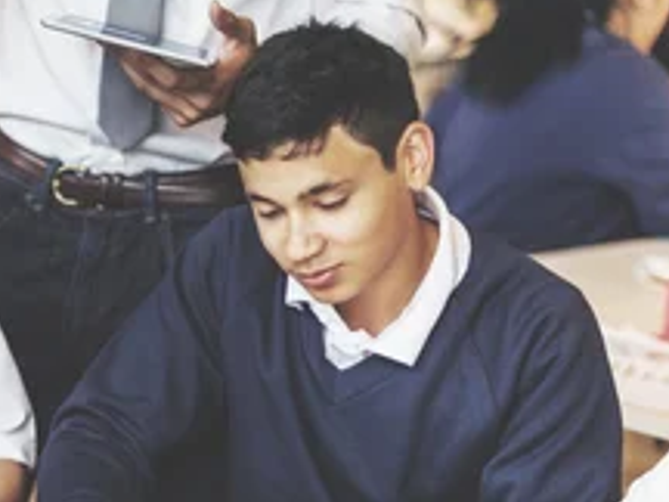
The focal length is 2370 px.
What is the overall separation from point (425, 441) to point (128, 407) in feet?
0.94

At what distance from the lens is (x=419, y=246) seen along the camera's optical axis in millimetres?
2175

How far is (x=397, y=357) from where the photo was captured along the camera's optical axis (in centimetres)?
214

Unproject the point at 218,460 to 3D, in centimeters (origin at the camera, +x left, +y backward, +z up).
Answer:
(11, -234, -21)

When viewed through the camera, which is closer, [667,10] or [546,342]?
[546,342]

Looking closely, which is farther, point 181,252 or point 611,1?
point 611,1

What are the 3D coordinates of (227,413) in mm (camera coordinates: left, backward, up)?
(103, -2282, -157)

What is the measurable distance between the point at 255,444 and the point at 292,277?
17 cm

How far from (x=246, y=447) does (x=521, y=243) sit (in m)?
1.69

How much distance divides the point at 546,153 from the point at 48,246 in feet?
4.44

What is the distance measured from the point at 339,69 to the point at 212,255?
0.86ft

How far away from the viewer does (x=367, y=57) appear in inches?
85.2

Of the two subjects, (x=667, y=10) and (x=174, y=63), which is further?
(x=667, y=10)

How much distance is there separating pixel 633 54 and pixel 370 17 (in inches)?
50.3

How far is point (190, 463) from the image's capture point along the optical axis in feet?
7.63

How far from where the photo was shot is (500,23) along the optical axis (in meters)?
3.77

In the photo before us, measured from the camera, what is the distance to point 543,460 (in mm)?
2094

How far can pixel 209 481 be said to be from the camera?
235cm

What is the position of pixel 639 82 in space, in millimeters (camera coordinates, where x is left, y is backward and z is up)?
(-469, -3709, 260)

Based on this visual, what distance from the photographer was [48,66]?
2573mm

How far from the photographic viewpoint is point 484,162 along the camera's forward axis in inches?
148
